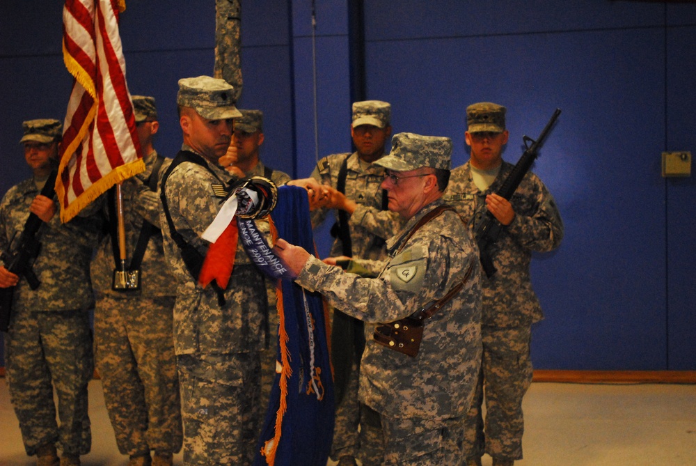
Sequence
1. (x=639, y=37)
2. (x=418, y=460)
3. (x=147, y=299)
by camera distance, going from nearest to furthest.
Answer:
(x=418, y=460) → (x=147, y=299) → (x=639, y=37)

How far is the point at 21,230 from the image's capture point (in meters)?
4.18

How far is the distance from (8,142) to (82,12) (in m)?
2.59

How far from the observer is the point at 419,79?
5.72m

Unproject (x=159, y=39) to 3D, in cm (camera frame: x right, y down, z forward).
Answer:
(-140, -144, 593)

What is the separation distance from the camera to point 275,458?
292cm

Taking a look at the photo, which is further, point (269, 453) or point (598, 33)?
point (598, 33)

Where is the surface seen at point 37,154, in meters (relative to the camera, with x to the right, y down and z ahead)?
(-1.64, -0.42, 4.22)

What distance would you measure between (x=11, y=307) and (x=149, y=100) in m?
1.29

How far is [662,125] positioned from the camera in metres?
5.43

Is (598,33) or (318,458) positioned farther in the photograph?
(598,33)

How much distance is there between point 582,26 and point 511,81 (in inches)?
23.2

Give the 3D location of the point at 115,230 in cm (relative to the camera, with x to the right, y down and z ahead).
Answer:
(-117, -1, 402)

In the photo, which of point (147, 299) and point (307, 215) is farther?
point (147, 299)

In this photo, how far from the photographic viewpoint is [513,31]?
556cm

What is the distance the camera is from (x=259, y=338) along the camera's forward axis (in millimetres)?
3215

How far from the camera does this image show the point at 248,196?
2.58 meters

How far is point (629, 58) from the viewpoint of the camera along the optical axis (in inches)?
214

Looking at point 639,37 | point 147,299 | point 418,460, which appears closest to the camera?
point 418,460

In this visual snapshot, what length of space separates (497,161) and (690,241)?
7.15ft

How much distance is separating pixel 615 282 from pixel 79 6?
388 centimetres

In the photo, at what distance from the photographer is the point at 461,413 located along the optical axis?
2775 millimetres

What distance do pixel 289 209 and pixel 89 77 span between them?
156 centimetres
